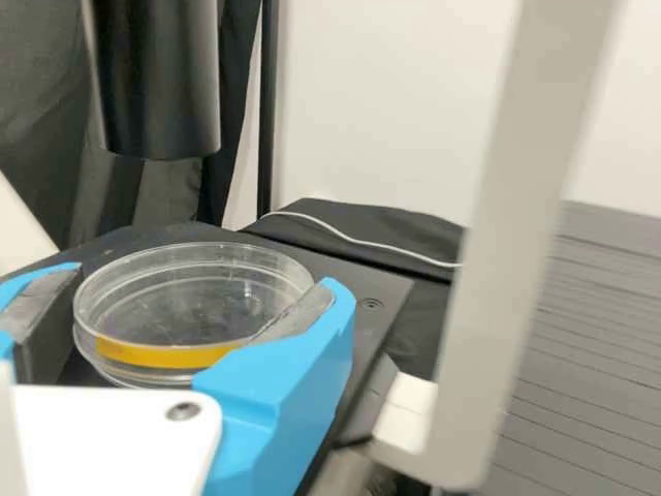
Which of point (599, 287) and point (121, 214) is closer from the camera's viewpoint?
point (599, 287)

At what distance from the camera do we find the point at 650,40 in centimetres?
59.1

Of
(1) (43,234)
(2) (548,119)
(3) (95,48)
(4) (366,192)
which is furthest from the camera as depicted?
(4) (366,192)

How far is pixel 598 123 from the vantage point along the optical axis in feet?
2.114

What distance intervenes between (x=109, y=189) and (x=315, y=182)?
0.357 meters

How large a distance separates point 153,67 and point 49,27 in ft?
1.923

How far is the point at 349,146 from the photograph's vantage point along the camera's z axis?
841 millimetres

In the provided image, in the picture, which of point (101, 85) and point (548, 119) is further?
point (101, 85)

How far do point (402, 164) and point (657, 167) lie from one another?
365mm

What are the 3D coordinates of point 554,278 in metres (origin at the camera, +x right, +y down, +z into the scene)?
(0.171, 0.024, 0.357)

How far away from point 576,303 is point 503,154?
0.244 m

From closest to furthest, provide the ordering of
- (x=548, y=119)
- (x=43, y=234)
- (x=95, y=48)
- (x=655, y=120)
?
(x=548, y=119), (x=95, y=48), (x=43, y=234), (x=655, y=120)

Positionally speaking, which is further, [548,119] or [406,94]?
[406,94]

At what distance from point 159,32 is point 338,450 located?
0.160 meters

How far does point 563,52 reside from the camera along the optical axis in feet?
0.364

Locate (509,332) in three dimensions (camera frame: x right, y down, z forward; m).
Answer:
(0.053, 0.025, 0.139)

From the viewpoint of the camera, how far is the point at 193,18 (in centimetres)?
16.4

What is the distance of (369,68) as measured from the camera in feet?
2.557

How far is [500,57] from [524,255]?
2.160 ft

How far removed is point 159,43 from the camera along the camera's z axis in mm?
160

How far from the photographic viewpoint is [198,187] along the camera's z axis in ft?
3.132

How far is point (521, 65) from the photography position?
0.380 feet

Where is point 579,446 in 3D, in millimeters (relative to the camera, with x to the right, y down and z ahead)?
(112, 90, 210)
